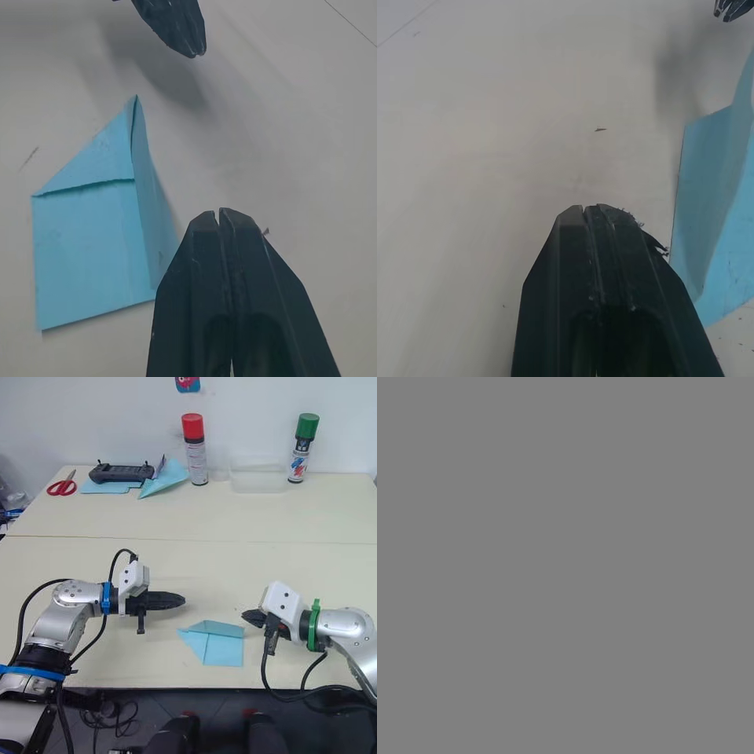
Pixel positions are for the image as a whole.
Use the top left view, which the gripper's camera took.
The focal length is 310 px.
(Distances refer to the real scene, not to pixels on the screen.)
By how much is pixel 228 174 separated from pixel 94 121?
94 millimetres

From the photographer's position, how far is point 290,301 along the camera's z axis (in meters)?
0.063

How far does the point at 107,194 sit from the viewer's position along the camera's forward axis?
17.4cm

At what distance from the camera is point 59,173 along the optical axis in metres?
0.178

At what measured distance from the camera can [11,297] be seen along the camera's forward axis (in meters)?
0.141

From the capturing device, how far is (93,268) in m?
0.152

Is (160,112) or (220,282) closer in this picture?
(220,282)

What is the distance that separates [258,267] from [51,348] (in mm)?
111

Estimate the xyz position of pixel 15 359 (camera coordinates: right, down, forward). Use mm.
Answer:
(-72, 71, 128)

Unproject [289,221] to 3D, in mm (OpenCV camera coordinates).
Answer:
(59, 19, 181)

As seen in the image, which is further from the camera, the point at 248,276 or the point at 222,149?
the point at 222,149

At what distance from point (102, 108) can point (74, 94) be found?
0.97 inches

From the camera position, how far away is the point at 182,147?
0.200 meters

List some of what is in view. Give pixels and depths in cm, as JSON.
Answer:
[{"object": "sheet", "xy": [89, 244], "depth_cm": 15.8}]

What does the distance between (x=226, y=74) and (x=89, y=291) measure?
7.55 inches

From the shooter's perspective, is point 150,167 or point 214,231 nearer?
point 214,231

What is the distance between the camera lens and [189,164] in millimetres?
193

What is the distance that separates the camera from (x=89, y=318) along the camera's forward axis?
140 millimetres
